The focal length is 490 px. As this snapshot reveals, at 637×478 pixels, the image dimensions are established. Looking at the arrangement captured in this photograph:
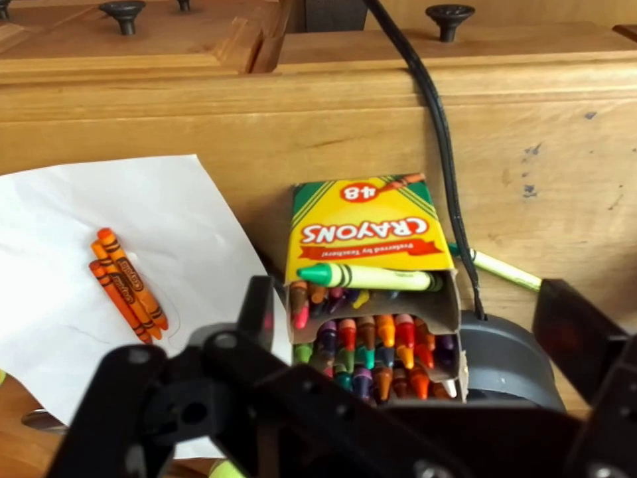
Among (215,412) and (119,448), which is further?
(215,412)

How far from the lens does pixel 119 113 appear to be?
260 mm

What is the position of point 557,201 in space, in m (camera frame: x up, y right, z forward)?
(0.022, 0.140, 0.288)

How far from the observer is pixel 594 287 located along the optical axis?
32.7 centimetres

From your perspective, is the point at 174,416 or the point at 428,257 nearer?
the point at 174,416

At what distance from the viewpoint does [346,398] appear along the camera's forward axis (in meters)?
0.088

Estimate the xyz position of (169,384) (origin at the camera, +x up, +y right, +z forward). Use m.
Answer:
(-0.032, -0.033, 0.107)

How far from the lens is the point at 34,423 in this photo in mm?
383

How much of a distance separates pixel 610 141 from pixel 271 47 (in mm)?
225

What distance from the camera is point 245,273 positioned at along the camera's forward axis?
0.291 m

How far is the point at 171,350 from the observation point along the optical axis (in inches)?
14.12

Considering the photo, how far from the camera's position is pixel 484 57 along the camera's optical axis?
0.274 meters

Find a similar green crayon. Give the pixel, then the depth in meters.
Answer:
[503, 270], 0.307 meters

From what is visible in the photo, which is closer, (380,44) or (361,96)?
(361,96)

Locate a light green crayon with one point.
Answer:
[369,277]

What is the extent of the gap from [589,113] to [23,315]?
0.364 metres

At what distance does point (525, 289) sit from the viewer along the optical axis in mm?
328

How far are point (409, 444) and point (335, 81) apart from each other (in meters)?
0.214

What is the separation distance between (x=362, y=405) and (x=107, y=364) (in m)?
0.056
